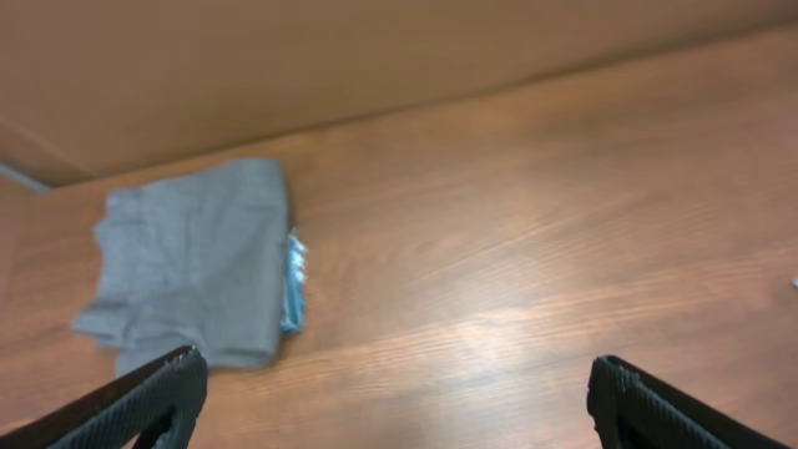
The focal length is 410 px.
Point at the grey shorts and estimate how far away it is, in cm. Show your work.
Pixel: (198, 270)
Edges: (102, 272), (284, 261)
Size in pixels = √((284 − 102)² + (272 − 261)²) = 182 px
Real size ≈ 24.1 cm
Distance = focal length × real size / size in pixels = 410 × 24.1 / 182 = 54.3 cm
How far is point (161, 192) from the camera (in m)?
0.559
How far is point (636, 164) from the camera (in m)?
0.624
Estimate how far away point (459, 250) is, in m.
0.589
